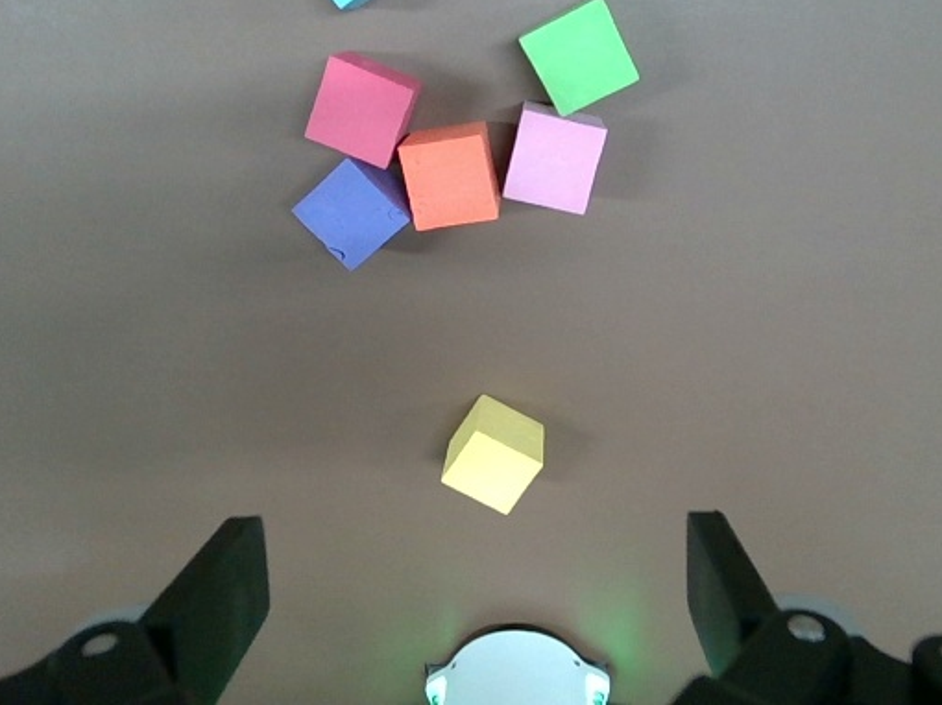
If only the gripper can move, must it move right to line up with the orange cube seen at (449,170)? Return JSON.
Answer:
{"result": false}
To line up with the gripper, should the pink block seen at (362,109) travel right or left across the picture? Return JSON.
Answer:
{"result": "right"}
